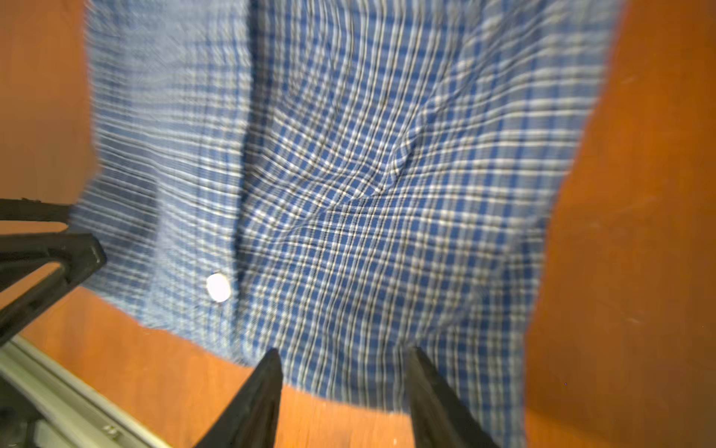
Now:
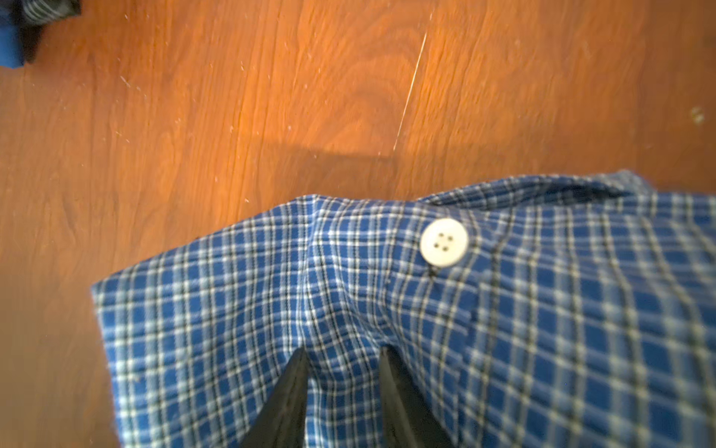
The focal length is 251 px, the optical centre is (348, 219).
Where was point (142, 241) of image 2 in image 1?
out of view
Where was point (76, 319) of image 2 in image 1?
[60, 71]
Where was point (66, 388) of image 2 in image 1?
[55, 127]
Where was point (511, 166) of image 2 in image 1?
out of view
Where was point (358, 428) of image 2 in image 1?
out of view
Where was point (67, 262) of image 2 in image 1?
[54, 35]
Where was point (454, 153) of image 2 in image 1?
out of view
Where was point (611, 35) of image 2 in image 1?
out of view
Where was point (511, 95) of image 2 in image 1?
out of view
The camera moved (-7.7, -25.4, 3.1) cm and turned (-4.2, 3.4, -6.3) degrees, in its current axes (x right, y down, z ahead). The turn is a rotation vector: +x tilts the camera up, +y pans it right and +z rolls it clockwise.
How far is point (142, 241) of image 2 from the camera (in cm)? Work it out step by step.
Same point in image 1: out of view, so can't triangulate
Depth ≈ 16.7 cm
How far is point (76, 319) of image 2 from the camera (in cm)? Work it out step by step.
Same point in image 1: (60, 71)
Lens distortion: small, but non-square pixels can throw off triangulation
Depth ≈ 18.6 cm
